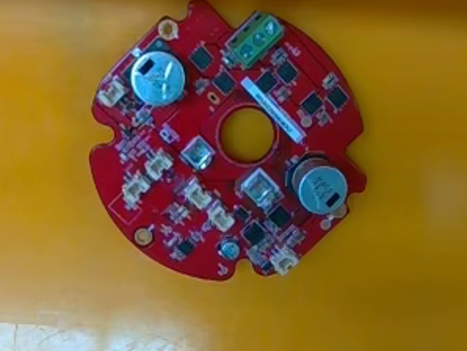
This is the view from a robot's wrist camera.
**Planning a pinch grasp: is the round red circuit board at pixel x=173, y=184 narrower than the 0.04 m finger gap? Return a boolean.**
False

